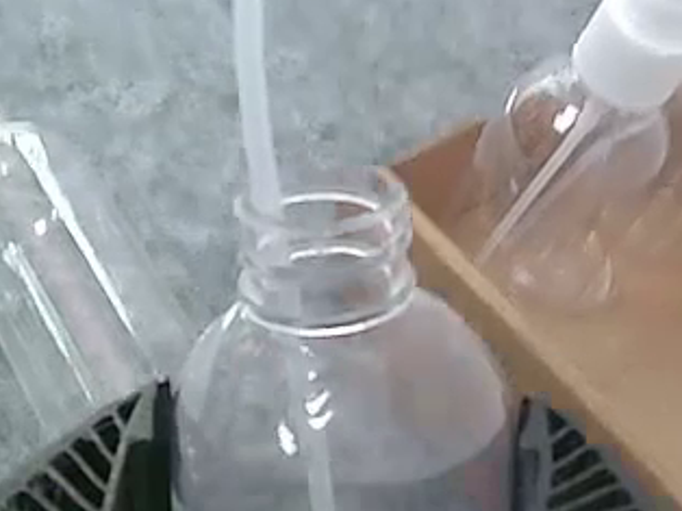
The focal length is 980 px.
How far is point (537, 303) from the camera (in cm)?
32.7
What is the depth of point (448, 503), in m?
0.12
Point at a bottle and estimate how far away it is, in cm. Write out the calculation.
Position in the image: (348, 414)
Opposite edges: (181, 454), (509, 454)
Size in pixels = 509 − 181 = 328 px
Actual size ≈ 4.2 cm
Depth = focal length × actual size / size in pixels = 980 × 4.2 / 328 = 12.5 cm
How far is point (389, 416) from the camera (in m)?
0.12
